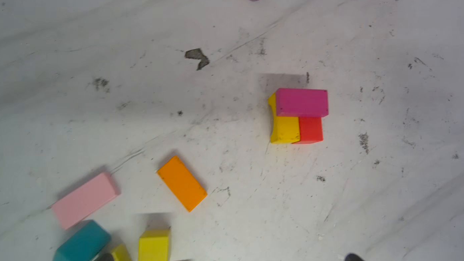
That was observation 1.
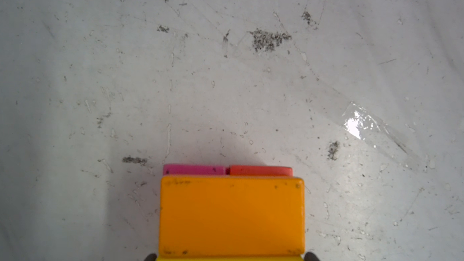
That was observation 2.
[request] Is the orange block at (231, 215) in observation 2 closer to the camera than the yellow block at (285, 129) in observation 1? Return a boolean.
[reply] True
